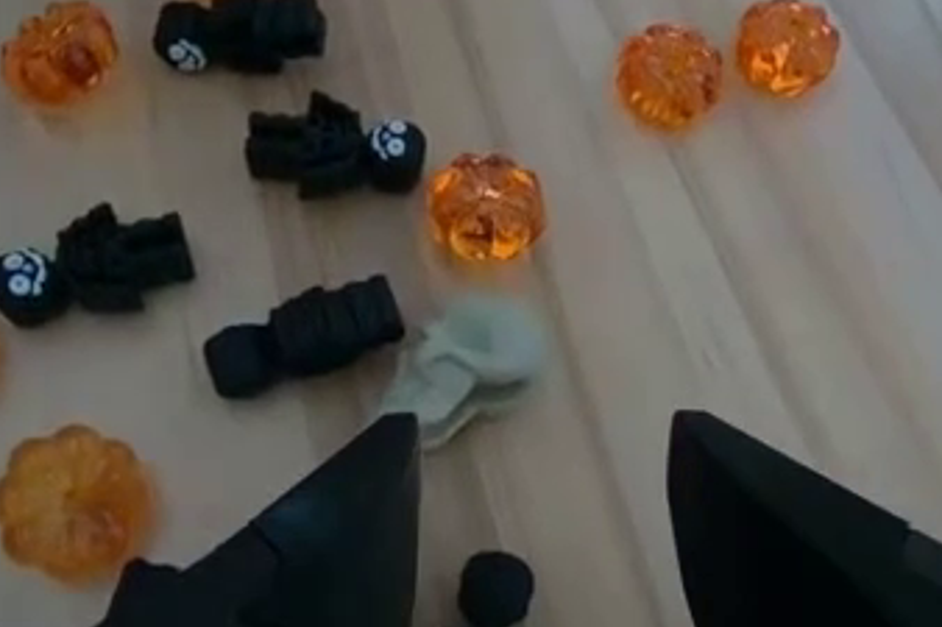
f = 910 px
Is the Halloween decoration at (324,324) found on the right side of the jaws from the camera's view? -> No
Give me the depth of the Halloween decoration at (324,324). (Unit: centimetres) Digits only. -> 15.7
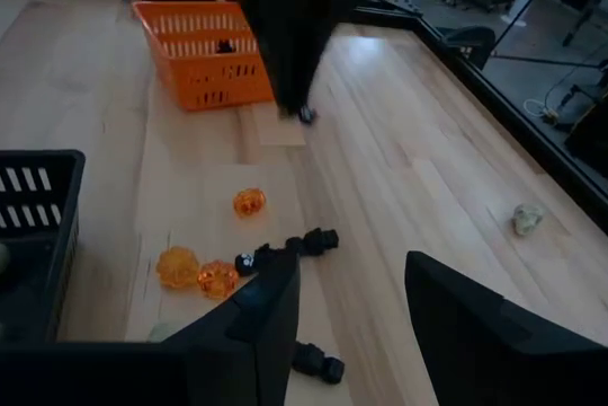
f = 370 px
Is the orange bin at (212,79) found on the right side of the jaws from the camera's view? -> No
Give me the depth of the orange bin. (Unit: centimetres) Digits only. -> 31.5
